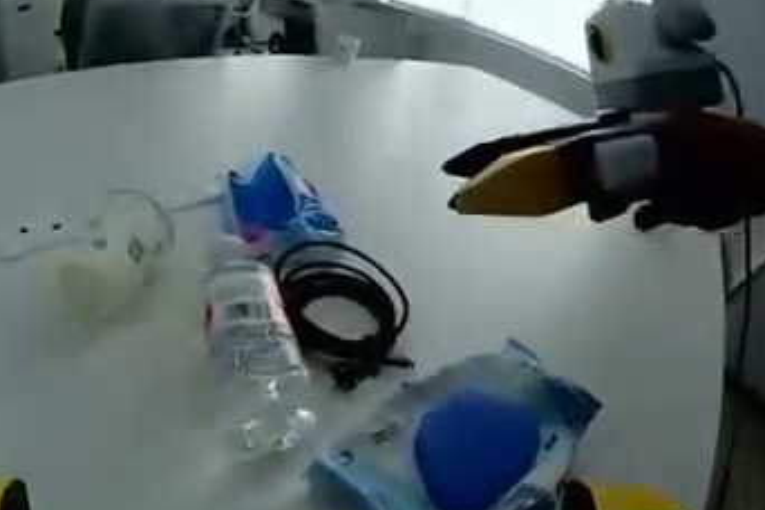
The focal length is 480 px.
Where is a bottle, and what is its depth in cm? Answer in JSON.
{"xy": [262, 405], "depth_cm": 26.0}
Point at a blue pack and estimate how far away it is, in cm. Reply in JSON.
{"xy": [457, 466], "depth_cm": 27.1}
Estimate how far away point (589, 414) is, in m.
0.318
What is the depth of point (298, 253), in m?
0.435
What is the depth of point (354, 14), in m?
1.414
